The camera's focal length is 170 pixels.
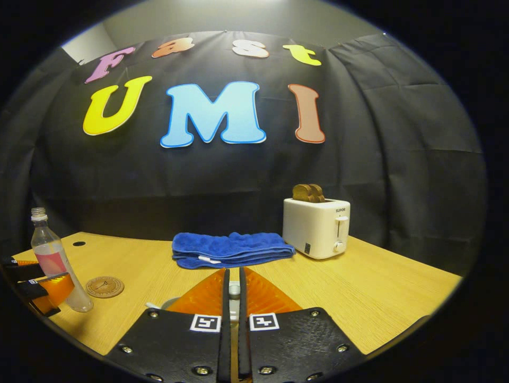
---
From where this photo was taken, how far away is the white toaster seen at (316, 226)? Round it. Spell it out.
thirty-nine centimetres
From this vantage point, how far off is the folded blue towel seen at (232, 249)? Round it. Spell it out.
forty-two centimetres
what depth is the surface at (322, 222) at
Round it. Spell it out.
thirty-eight centimetres
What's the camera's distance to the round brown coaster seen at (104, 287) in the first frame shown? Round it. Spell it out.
eighteen centimetres
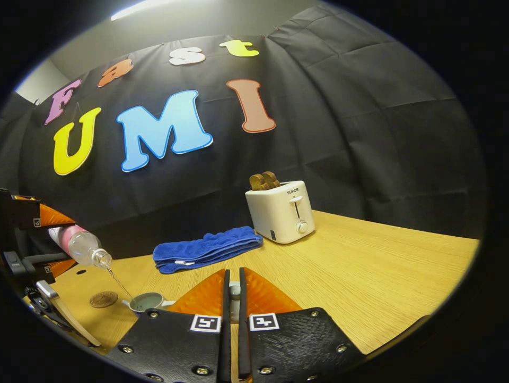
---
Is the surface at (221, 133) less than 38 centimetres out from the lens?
no
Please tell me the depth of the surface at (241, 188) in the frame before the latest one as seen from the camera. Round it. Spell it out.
sixty centimetres
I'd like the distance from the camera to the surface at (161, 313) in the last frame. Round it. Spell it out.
six centimetres
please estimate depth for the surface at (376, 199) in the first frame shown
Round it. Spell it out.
fifty-nine centimetres
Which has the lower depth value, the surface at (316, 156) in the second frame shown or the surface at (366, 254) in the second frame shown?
the surface at (366, 254) in the second frame shown
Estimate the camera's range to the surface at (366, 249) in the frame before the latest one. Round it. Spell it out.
forty centimetres
